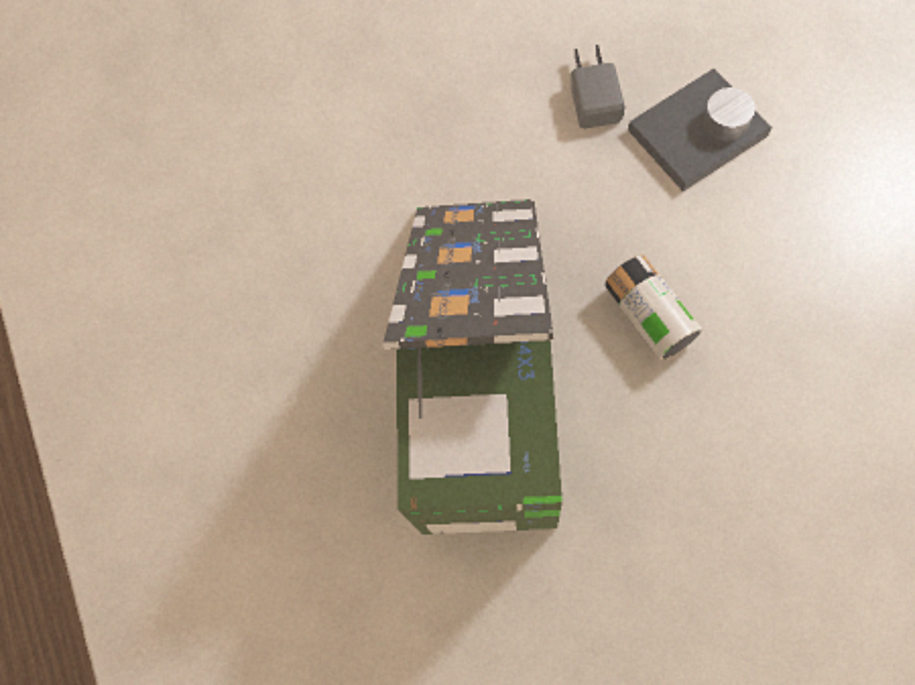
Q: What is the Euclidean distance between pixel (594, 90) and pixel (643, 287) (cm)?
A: 12.8 centimetres
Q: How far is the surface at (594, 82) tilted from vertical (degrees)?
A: 90°
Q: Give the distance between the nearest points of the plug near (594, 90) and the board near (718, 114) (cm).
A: 0.6 centimetres
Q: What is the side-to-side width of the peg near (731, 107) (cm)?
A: 2.5 centimetres
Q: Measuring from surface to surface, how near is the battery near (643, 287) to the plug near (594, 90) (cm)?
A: 9.2 centimetres
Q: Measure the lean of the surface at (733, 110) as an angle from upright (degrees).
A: 90°
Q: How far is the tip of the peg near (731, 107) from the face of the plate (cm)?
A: 1.4 centimetres
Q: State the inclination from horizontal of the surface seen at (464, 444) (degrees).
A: 0°
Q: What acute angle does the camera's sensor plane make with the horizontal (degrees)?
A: 20°
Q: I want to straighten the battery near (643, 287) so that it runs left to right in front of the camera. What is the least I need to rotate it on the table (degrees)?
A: 59°
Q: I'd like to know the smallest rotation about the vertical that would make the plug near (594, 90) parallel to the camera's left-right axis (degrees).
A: 82°
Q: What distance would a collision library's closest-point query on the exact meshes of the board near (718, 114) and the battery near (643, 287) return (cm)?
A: 5.3 centimetres
